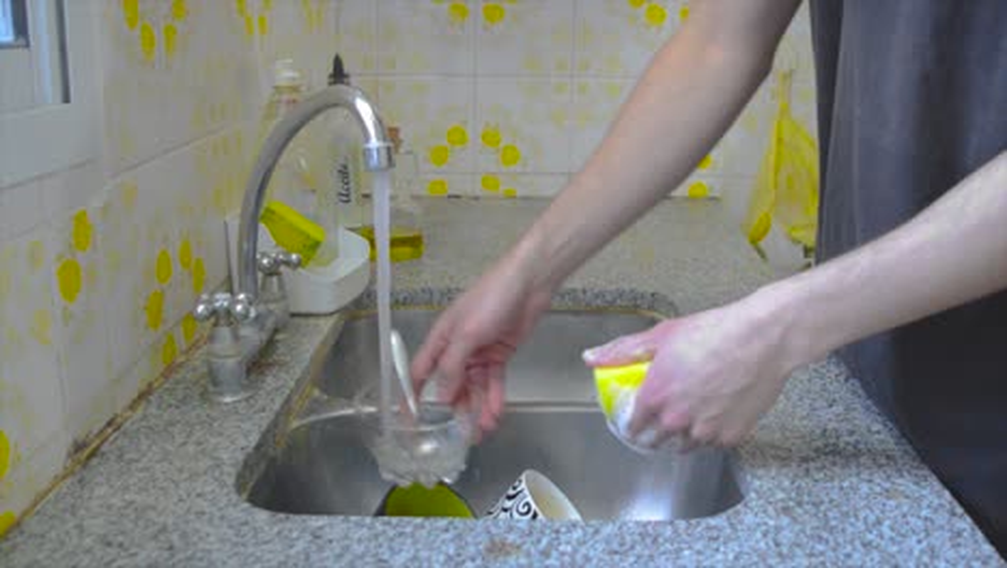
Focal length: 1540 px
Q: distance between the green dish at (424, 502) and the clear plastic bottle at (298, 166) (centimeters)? Straight line: 44.8 cm.
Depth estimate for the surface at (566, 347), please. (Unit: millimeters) The surface at (566, 347) sits about 1705 mm away.
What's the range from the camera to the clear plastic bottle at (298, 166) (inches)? Estimated at 65.8 in.
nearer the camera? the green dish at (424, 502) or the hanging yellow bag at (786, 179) The green dish is nearer the lens.
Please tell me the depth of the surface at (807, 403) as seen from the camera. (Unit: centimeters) Depth: 134.5 cm.
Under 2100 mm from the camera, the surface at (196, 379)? yep
